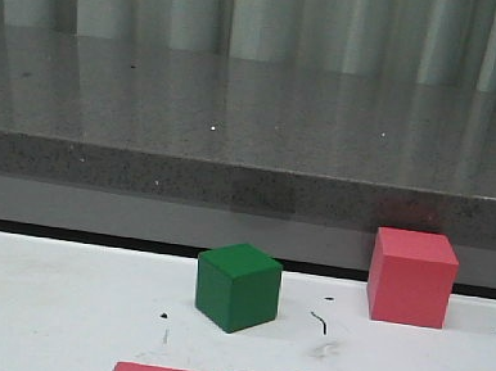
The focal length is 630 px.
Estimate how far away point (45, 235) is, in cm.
59.5
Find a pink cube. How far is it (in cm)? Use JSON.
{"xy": [413, 270], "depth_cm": 49.6}
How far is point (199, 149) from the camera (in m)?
0.570
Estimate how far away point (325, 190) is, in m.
0.549
